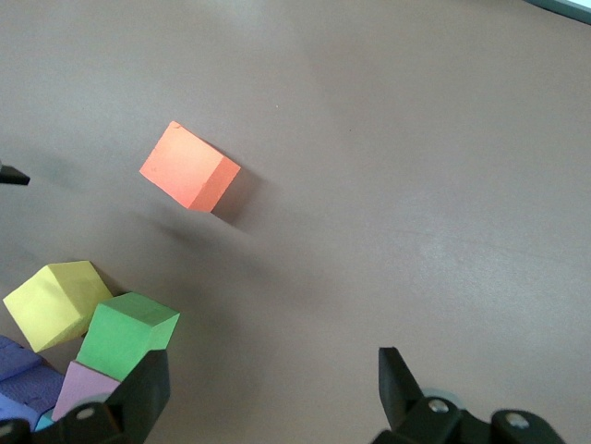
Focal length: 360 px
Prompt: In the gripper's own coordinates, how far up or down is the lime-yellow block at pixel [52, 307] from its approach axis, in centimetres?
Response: Down by 4.2 centimetres.

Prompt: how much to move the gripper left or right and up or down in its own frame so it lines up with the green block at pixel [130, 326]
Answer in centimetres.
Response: Left by 14.3 centimetres, down by 5.4 centimetres.

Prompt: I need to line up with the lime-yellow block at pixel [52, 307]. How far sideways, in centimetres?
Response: Left by 22.5 centimetres.

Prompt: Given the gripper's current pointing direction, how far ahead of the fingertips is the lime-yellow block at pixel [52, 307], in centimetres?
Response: 17.6 centimetres.

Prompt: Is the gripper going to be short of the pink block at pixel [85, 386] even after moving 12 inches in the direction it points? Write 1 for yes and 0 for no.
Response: 0

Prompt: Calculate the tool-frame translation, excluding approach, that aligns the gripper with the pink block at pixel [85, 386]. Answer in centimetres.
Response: Left by 18.6 centimetres, down by 11.1 centimetres.

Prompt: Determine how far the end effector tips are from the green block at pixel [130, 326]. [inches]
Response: 8.8 inches.

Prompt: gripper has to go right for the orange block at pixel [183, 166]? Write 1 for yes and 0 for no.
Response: 0

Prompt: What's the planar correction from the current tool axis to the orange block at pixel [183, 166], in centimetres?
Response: Left by 9.2 centimetres, up by 9.3 centimetres.

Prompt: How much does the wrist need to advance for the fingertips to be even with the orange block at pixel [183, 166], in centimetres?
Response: 17.5 centimetres.

